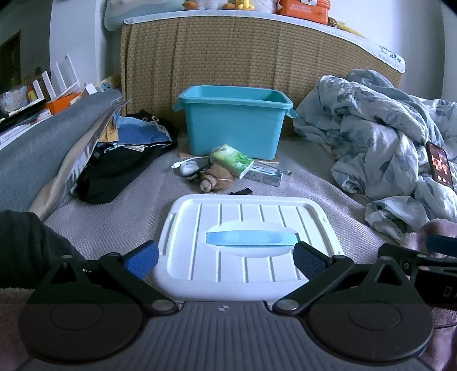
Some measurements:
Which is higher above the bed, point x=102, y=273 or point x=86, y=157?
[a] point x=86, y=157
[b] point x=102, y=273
[b]
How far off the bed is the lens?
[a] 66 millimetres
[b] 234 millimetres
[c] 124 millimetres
[b]
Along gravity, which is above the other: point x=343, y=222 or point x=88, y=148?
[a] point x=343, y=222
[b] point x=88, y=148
[b]
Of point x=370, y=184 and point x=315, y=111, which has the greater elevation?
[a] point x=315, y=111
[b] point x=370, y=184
[a]
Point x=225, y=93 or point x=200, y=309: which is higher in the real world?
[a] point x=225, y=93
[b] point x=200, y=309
[b]
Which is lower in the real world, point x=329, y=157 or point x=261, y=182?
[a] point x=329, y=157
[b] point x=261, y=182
[b]
